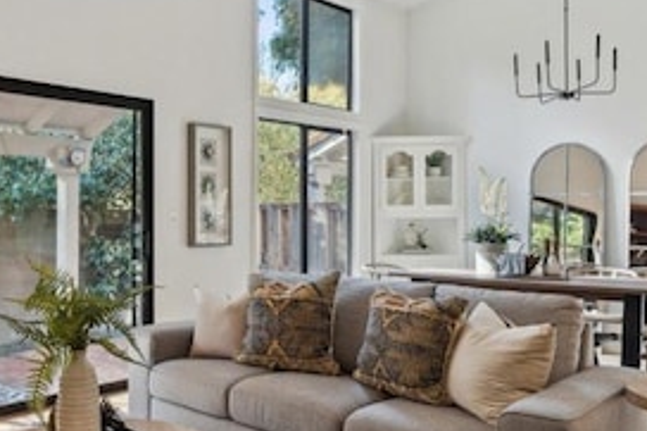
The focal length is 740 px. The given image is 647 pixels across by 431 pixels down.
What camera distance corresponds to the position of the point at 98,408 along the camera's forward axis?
2.32 metres

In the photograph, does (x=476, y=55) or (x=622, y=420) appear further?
(x=476, y=55)

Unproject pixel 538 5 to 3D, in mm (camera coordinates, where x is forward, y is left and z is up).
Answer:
(7278, -1949, 1962)

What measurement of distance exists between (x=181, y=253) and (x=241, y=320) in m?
1.75

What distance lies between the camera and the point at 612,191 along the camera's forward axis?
22.6 feet

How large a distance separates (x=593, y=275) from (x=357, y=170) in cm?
253

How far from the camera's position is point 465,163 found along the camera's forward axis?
7.31 metres

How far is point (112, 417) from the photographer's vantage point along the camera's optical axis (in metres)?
2.43

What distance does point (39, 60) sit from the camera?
14.0 ft

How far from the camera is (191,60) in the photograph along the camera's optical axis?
5.39 meters

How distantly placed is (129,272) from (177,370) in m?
1.64

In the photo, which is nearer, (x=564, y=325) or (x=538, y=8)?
(x=564, y=325)

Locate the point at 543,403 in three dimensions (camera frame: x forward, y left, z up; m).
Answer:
(2.54, -0.69, -0.61)

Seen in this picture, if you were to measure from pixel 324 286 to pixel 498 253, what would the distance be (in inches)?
93.5

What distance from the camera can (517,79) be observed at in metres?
6.99

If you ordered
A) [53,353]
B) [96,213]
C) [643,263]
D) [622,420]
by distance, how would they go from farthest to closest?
[643,263]
[96,213]
[622,420]
[53,353]

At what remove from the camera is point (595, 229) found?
22.6ft

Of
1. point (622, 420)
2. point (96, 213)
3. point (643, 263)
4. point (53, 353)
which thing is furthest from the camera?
point (643, 263)

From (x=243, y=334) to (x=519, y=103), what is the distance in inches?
178

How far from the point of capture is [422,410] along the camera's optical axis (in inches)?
113

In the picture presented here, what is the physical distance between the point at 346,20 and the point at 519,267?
321 cm

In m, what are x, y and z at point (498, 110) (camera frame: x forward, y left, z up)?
(7.40, -1.61, 1.01)

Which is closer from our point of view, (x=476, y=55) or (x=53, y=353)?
(x=53, y=353)
